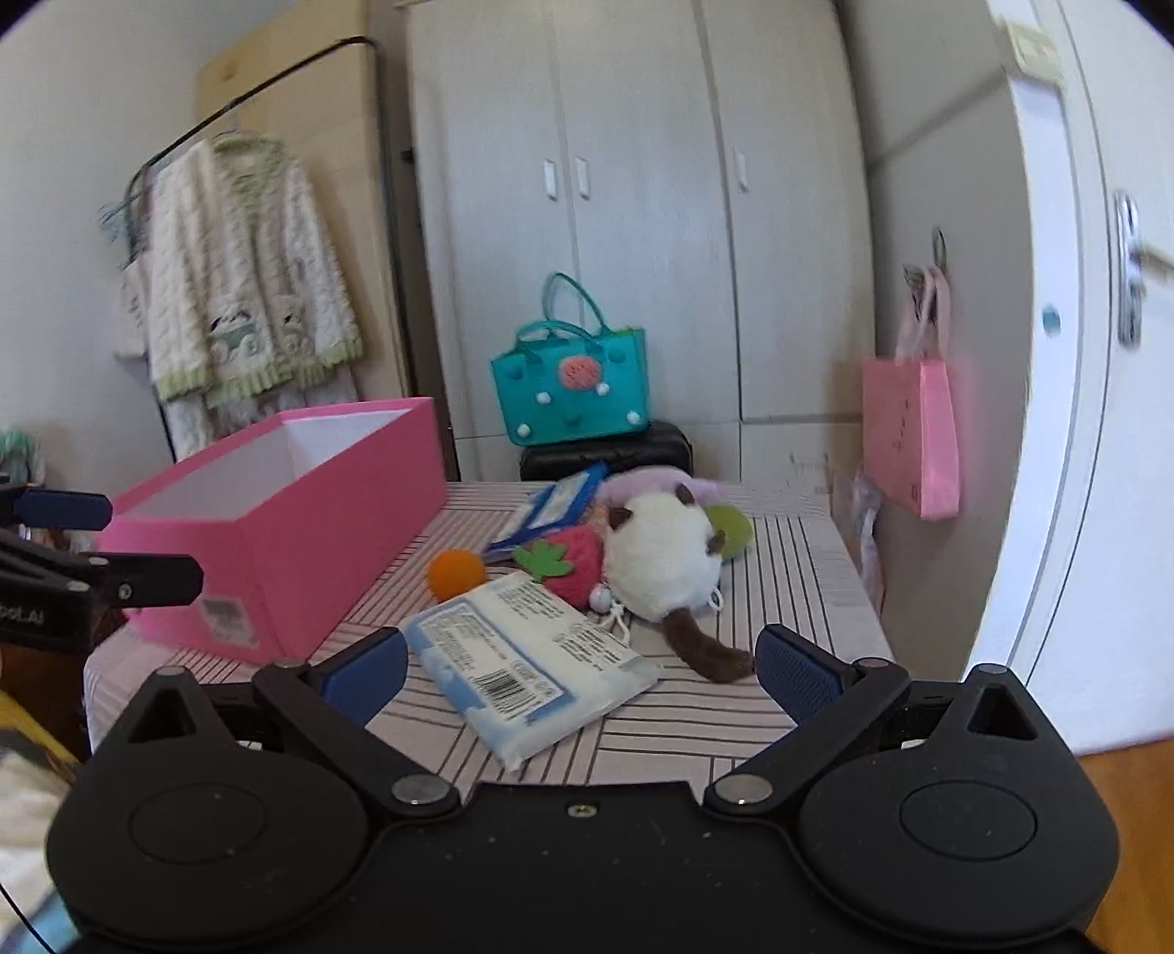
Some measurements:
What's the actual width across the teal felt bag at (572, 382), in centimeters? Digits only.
31.2
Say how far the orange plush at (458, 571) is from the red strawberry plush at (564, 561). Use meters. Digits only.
0.073
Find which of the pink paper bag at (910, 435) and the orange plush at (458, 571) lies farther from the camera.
pink paper bag
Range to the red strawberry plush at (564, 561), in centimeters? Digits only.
35.0
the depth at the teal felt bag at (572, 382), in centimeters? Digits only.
105.9
